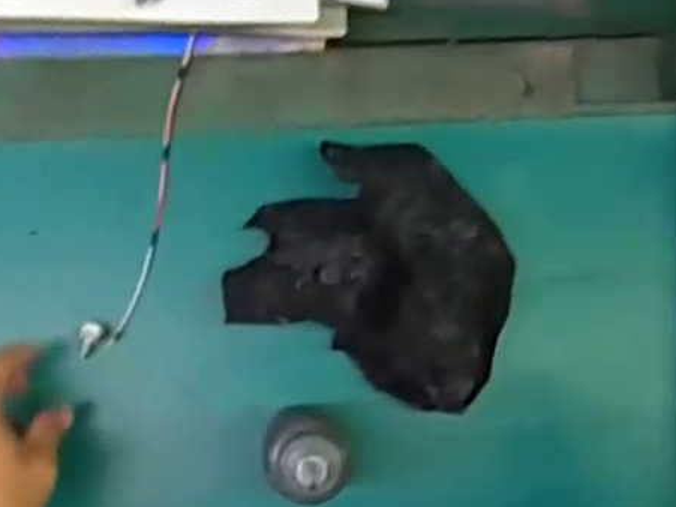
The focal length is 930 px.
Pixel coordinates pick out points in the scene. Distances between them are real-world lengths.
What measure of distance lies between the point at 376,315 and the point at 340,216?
62 mm

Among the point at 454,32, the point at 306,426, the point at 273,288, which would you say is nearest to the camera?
the point at 306,426

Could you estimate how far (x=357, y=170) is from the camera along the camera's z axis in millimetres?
537

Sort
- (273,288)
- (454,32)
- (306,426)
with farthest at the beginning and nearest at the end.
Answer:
(454,32), (273,288), (306,426)

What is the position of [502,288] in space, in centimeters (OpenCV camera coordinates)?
(9.8, 2.1, 55.1)

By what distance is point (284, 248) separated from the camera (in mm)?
539

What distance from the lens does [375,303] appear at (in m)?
0.55

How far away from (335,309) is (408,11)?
7.55 inches

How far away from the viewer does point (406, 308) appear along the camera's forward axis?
0.52m

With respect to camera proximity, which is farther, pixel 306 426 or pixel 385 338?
pixel 385 338

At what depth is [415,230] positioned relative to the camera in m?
0.54

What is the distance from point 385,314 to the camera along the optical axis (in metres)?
0.54

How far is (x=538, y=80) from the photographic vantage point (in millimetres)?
591

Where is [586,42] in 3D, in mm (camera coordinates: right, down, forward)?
(157, -133, 587)

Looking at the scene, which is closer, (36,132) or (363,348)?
(363,348)

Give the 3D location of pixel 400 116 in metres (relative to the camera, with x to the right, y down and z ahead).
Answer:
(0.039, -0.084, 0.570)

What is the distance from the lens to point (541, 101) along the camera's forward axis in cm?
58.8

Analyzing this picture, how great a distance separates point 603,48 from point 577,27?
21mm

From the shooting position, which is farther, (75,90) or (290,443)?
(75,90)

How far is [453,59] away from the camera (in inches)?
23.02

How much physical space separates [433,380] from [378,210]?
0.10 meters

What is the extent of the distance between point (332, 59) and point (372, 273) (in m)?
0.14

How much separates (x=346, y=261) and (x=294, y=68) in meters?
0.13
